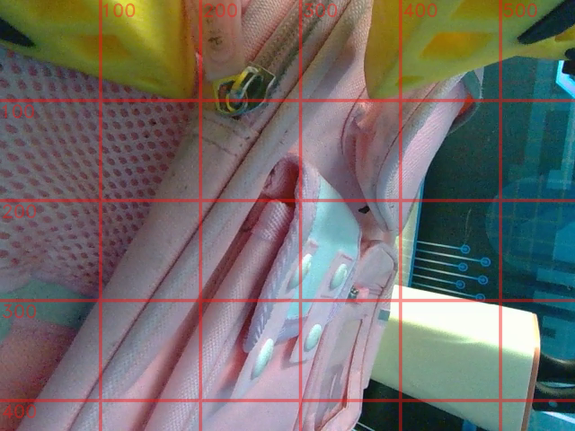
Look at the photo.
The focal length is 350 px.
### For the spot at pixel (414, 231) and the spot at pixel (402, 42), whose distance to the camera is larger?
The spot at pixel (414, 231)

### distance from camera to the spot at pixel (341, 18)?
~9.6 cm

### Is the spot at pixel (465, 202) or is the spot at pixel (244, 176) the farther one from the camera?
The spot at pixel (465, 202)

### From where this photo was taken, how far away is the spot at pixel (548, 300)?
~64.5 cm

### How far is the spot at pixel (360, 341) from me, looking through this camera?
~28.7 cm

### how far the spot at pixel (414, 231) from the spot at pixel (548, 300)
~26.7 cm

